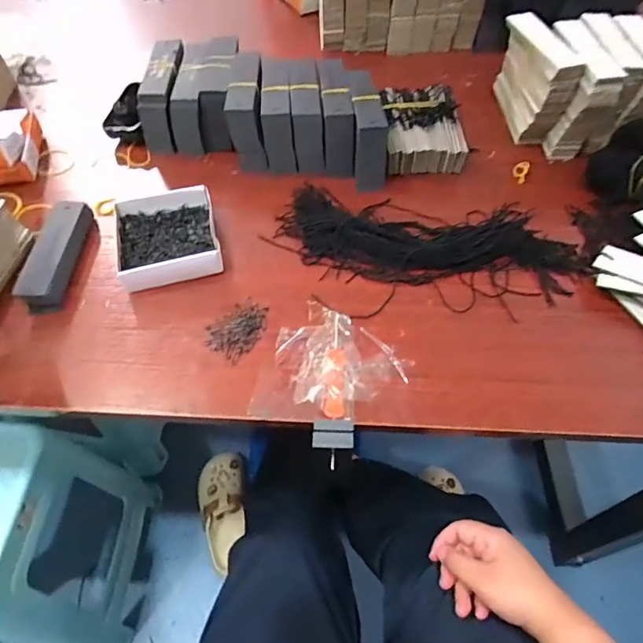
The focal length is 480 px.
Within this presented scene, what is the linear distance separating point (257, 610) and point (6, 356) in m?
0.37

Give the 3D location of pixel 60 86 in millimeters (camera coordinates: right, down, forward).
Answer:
(-383, -345, 702)

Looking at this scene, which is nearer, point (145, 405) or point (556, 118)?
point (145, 405)

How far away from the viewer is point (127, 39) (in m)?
0.80

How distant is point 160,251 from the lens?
487 millimetres

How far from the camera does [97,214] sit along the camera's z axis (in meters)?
0.55

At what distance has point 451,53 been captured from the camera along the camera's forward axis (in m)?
0.79

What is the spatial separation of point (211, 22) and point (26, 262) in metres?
0.61

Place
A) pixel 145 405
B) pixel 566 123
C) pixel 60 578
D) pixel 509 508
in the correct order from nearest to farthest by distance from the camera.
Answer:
pixel 145 405 → pixel 566 123 → pixel 60 578 → pixel 509 508

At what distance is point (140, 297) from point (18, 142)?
26.2cm

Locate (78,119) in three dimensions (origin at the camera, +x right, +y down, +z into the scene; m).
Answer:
(-0.328, -0.272, 0.647)

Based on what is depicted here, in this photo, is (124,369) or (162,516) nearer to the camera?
(124,369)

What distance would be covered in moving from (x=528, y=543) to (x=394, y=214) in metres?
0.95

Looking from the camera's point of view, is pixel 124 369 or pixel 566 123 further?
pixel 566 123

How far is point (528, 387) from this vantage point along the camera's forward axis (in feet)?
1.41

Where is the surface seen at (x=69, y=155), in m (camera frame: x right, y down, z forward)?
(-0.318, -0.210, 0.604)

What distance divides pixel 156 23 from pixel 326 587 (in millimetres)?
916

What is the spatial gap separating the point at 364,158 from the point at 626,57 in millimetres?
319

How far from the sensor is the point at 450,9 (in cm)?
73.3

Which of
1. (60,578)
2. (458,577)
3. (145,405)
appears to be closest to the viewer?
(145,405)

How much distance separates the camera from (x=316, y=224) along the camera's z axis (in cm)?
51.5

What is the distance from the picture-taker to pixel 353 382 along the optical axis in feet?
1.37

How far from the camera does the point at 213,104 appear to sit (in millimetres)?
562
